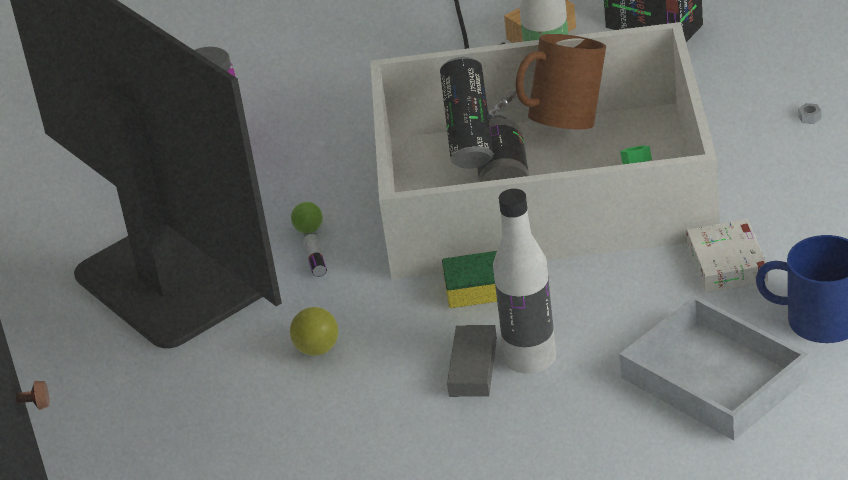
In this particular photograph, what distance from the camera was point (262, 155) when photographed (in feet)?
9.79

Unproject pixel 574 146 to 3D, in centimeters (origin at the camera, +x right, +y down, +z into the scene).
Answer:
(19.3, -12.0, 291.7)

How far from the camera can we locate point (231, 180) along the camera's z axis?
2498mm

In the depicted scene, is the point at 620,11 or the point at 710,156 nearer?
the point at 710,156

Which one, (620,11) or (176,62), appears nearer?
(176,62)

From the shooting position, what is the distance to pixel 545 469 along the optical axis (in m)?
2.46

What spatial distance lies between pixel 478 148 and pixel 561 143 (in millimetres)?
187

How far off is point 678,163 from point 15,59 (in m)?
1.06

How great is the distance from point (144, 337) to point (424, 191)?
379 millimetres

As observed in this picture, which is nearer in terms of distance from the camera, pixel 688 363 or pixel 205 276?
pixel 688 363

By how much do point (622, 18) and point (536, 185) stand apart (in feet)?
1.66

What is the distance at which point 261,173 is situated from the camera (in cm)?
295.3

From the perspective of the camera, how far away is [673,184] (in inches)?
105.78

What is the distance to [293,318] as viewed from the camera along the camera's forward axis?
104.08 inches

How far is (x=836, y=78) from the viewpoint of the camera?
297.6 centimetres

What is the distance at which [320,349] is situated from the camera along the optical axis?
2.63m

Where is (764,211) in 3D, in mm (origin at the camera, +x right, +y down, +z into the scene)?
(416, -35, 2773)
